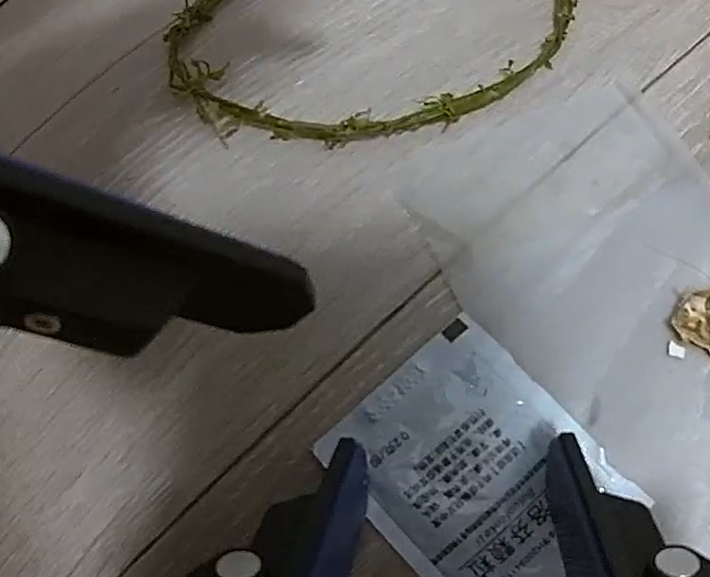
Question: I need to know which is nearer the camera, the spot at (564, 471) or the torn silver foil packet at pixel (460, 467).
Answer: The spot at (564, 471)

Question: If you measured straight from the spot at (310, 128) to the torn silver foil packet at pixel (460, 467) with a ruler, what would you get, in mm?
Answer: 106 millimetres

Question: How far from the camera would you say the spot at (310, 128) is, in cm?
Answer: 16.8 centimetres

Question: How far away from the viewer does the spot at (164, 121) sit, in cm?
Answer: 18.8 centimetres

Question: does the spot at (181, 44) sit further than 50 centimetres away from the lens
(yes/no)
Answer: No

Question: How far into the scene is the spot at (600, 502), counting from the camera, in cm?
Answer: 8.4 centimetres

